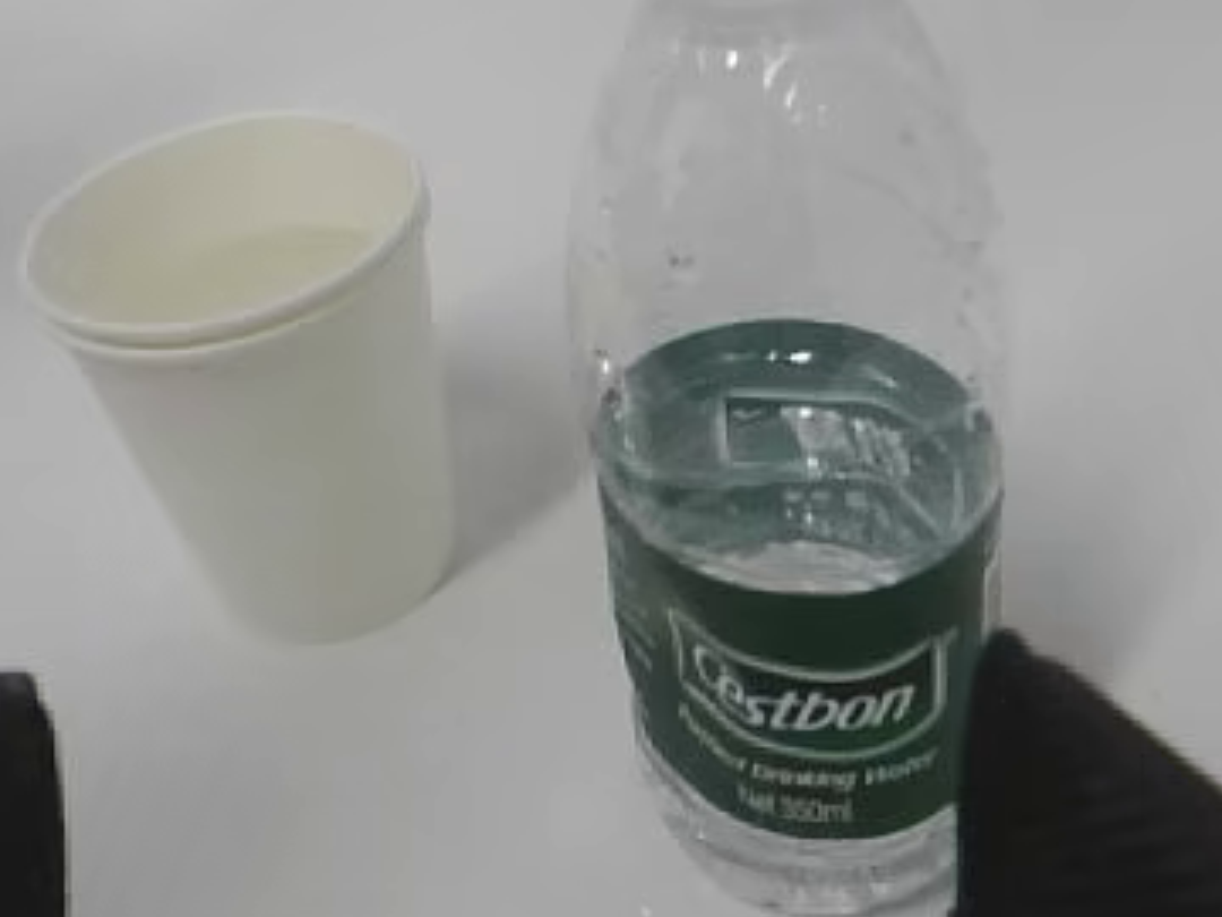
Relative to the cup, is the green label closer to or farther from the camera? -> closer
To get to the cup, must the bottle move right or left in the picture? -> left
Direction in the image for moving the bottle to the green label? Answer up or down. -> down
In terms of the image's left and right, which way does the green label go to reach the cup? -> left
